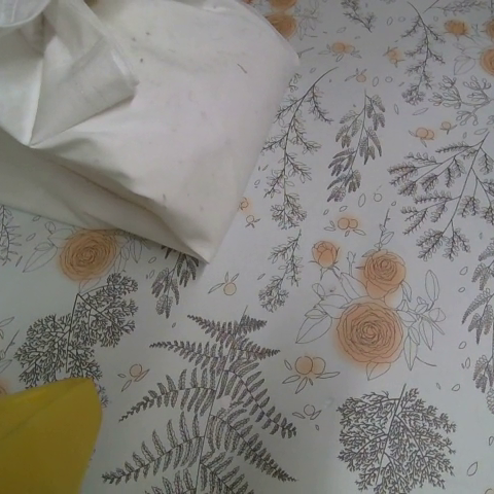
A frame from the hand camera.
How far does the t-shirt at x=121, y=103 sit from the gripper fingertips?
approx 7.4 inches

